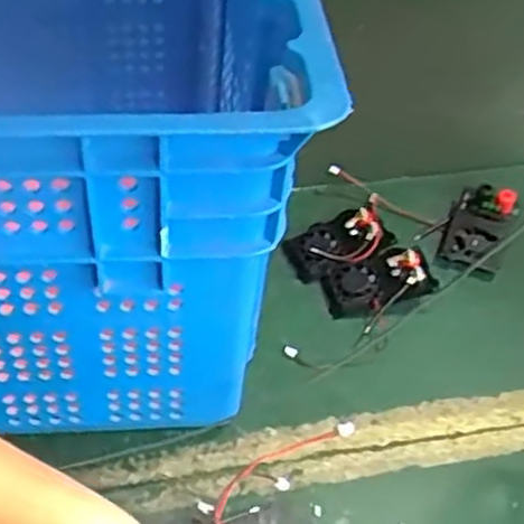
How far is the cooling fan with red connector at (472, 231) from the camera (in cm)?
74.0
